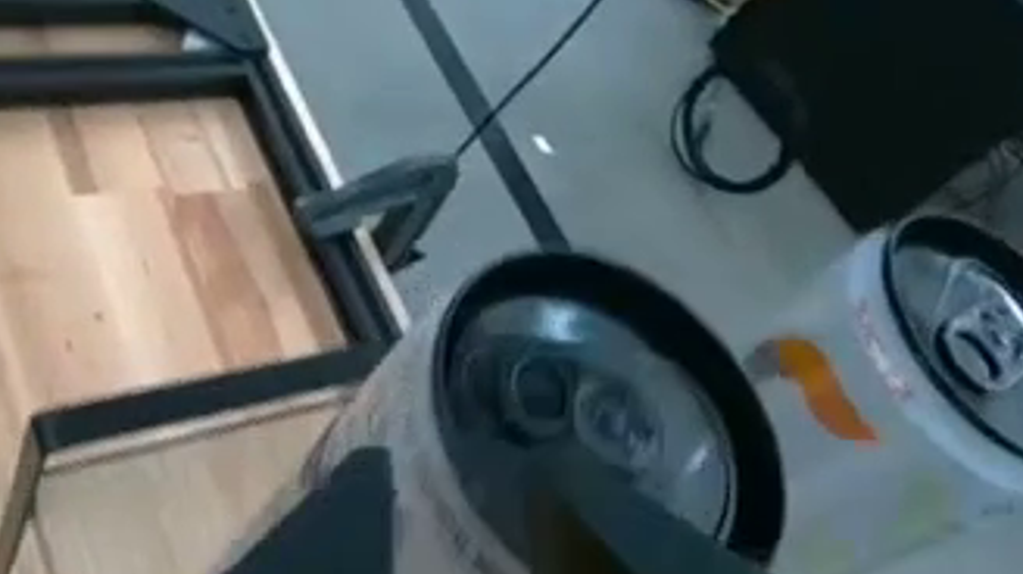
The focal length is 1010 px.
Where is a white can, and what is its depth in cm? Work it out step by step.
Pixel: (930, 375)
Endpoints: (849, 250), (966, 526)
Size in pixels = √((966 − 849)² + (526 − 250)²) = 300 px
Physical size ≈ 5.3 cm
Depth = focal length × physical size ÷ size in pixels = 1010 × 5.3 ÷ 300 = 17.8 cm
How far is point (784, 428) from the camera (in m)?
0.19
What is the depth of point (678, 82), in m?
2.31
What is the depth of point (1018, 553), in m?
1.90
